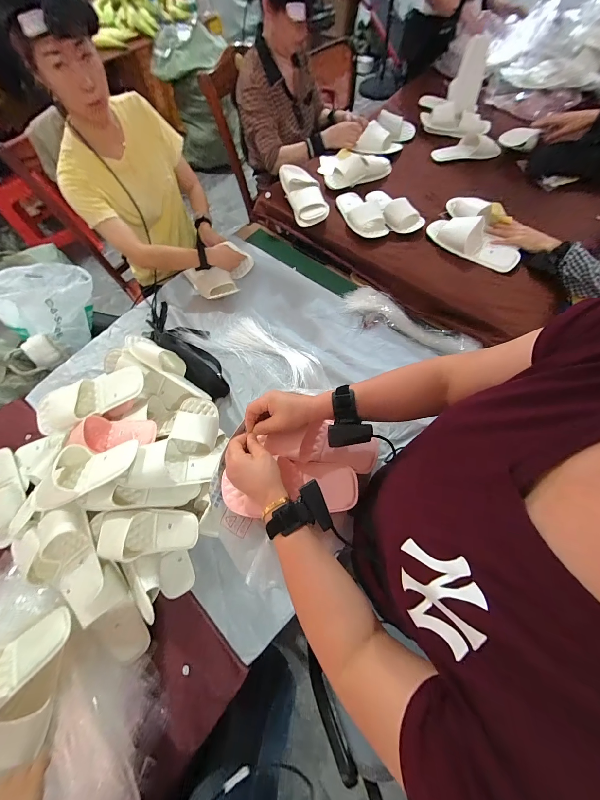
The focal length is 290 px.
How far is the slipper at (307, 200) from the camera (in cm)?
98.2
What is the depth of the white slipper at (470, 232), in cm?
85.4
